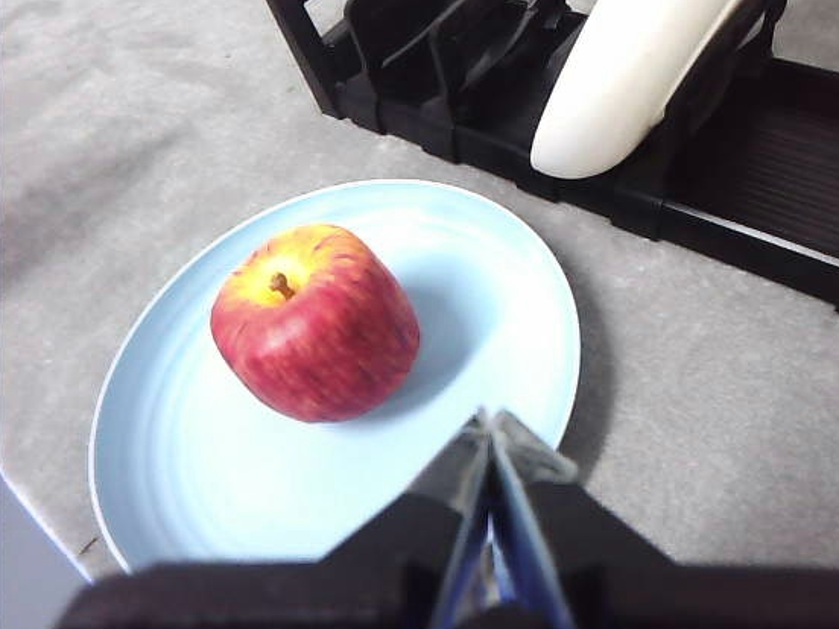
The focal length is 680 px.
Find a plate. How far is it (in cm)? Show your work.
Pixel: (201, 474)
Opposite edges: (90, 478), (556, 260)
Apparent size = √((556 - 90)² + (478 - 260)²) = 514 px
True size ≈ 20.3 cm
Distance = focal length × true size / apparent size = 680 × 20.3 / 514 = 26.9 cm
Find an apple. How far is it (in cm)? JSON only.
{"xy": [313, 321], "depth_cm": 23.1}
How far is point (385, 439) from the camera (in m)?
0.275
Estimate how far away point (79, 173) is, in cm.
42.2
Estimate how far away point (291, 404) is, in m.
0.242
